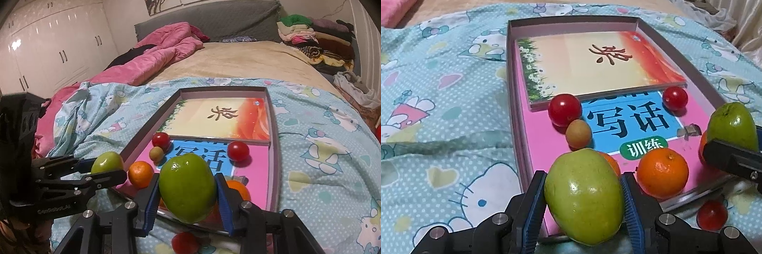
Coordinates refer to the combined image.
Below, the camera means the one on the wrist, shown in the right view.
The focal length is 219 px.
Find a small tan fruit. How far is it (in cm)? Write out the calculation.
Pixel: (579, 133)
Endpoints: (565, 139), (591, 130)
Size in pixels = sqrt((591 - 565)^2 + (139 - 130)^2) = 28 px
Physical size ≈ 2.3 cm
Distance = focal length * physical size / size in pixels = 219 * 2.3 / 28 = 18.0 cm
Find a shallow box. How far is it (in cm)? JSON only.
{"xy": [512, 76], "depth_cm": 22.0}
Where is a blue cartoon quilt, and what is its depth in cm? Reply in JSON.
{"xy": [413, 127], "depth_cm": 16.6}
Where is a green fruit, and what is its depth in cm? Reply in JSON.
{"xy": [584, 195], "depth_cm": 9.2}
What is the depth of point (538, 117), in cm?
21.2
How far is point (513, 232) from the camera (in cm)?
7.2
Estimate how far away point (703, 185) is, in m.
0.169
